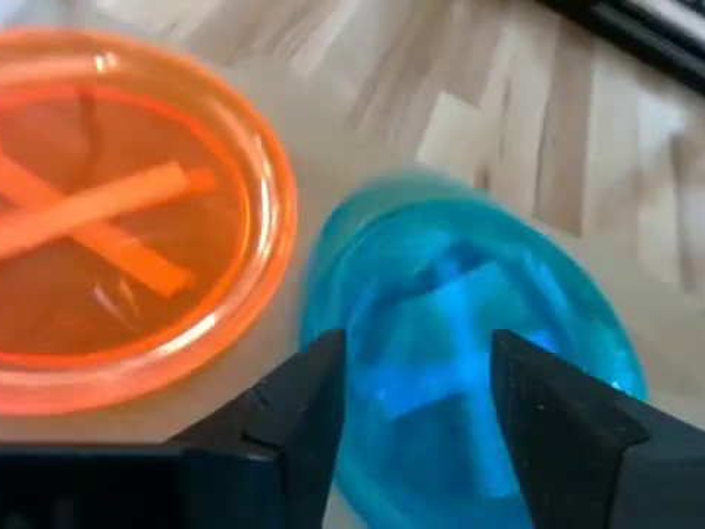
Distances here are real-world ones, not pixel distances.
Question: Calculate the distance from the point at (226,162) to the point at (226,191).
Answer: 0.015 m

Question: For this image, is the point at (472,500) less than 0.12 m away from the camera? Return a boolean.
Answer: False

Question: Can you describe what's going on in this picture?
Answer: A black two-fingered gripper reaches in from the bottom, with its fingers over a translucent blue round container that has pale strips or pieces showing in it. To the left is a translucent orange round dish with crossed strips showing in it. Both are on a pale surface, with a wood-patterned surface and a dark object behind, and the picture is rather blurry.

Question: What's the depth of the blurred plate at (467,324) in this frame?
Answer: 0.215 m

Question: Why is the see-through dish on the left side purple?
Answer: The see-through dish on the left is actually orange, not purple.

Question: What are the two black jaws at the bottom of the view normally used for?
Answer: Gripping and picking up objects

